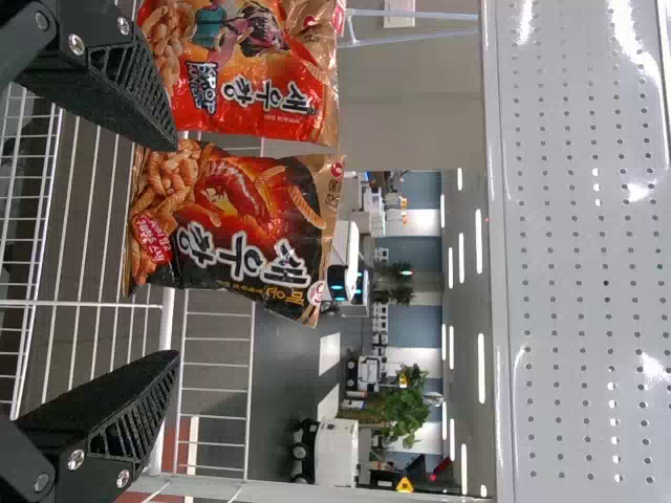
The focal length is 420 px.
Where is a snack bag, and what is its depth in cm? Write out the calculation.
Location: (243, 225)
Edge pixels: (129, 219), (330, 241)
Size in pixels = √((330 − 129)² + (241 − 219)²) = 202 px
Real size ≈ 18.9 cm
Depth = focal length × real size ÷ size in pixels = 420 × 18.9 ÷ 202 = 39.3 cm
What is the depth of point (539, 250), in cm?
40.3
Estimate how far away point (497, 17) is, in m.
0.447
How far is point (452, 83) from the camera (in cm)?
153.0
